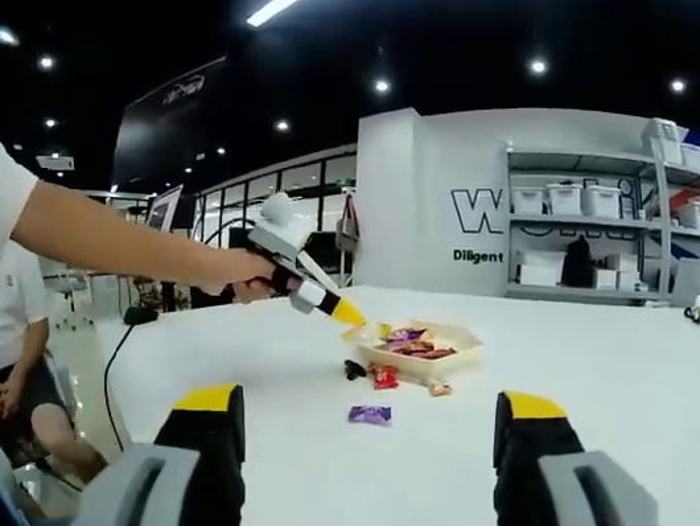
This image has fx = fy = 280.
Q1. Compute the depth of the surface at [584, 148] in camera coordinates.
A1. Roughly 1.83 metres

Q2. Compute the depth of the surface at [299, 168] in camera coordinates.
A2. Roughly 4.30 metres

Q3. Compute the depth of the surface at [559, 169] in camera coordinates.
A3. Roughly 1.91 metres

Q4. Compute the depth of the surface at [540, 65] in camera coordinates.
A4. Roughly 1.45 metres

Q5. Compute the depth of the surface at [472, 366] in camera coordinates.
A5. Roughly 0.38 metres

